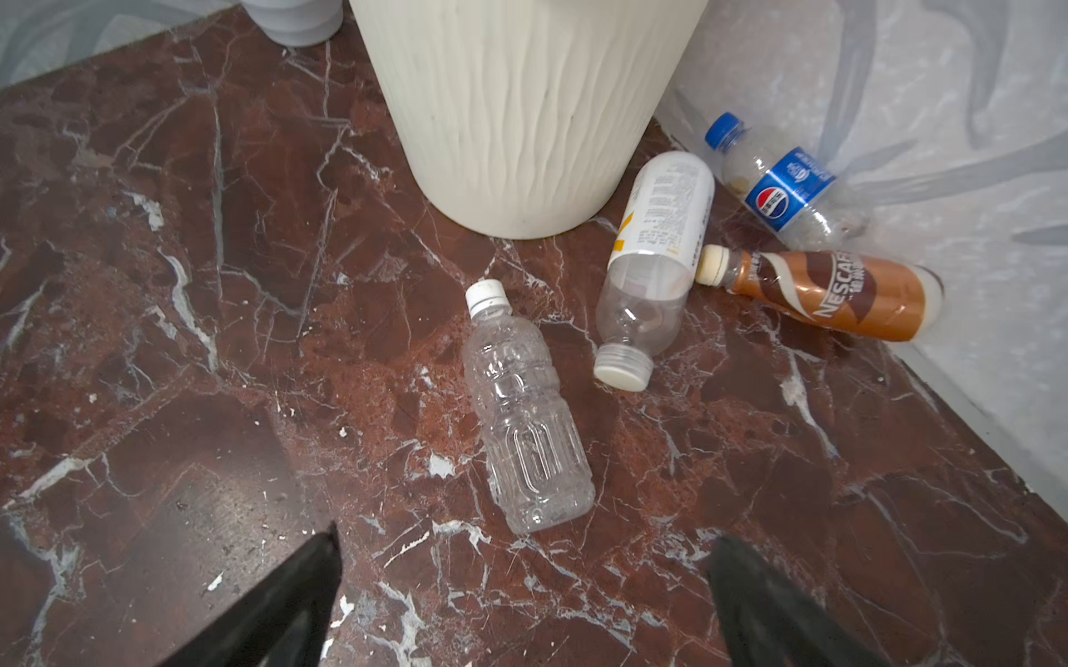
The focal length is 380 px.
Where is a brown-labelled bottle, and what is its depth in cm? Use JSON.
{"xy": [873, 297], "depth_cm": 28.1}
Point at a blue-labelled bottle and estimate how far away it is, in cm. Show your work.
Location: (814, 212)
Endpoints: (711, 126), (848, 242)
Size in the image = sqrt((848 - 711)**2 + (242 - 126)**2) = 180 px
Actual size ~ 15.5 cm
Depth = focal length * actual size / size in the image = 380 * 15.5 / 180 = 32.7 cm
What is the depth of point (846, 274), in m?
0.285
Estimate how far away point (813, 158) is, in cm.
34.7
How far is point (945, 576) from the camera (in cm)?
27.3
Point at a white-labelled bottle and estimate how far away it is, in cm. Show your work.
Location: (669, 204)
Endpoints: (619, 388), (683, 152)
Size in the image = sqrt((683 - 619)**2 + (388 - 152)**2) = 245 px
Actual size ~ 18.5 cm
Depth = focal length * actual size / size in the image = 380 * 18.5 / 245 = 28.7 cm
